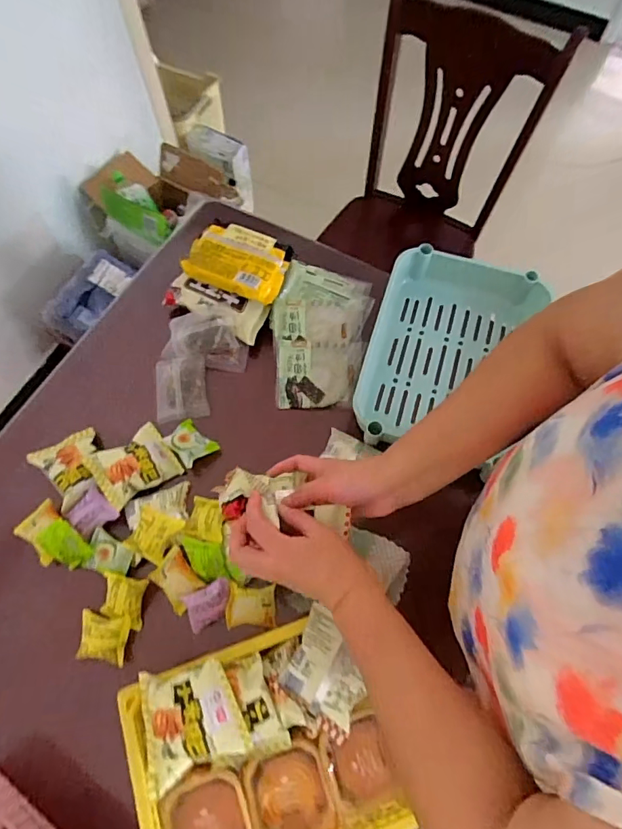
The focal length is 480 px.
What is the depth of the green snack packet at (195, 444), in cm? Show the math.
Edge pixels: (179, 423), (205, 458)
Real size: about 6.5 cm
Size in pixels = sqrt((205 - 179)^2 + (458 - 423)^2) = 44 px
Depth = focal length * real size / size in pixels = 480 * 6.5 / 44 = 70.9 cm
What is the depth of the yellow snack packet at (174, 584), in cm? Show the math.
Edge pixels: (175, 545), (181, 615)
Real size: about 9.7 cm
Size in pixels = sqrt((181 - 175)^2 + (615 - 545)^2) = 70 px
Depth = focal length * real size / size in pixels = 480 * 9.7 / 70 = 66.5 cm
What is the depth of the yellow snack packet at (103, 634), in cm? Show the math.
Edge pixels: (89, 609), (79, 659)
Real size: about 6.7 cm
Size in pixels = sqrt((89 - 79)^2 + (659 - 609)^2) = 51 px
Depth = focal length * real size / size in pixels = 480 * 6.7 / 51 = 63.1 cm
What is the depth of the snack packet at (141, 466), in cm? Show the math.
Edge pixels: (98, 487), (169, 446)
Real size: about 12.0 cm
Size in pixels = sqrt((169 - 98)^2 + (487 - 446)^2) = 82 px
Depth = focal length * real size / size in pixels = 480 * 12.0 / 82 = 70.2 cm
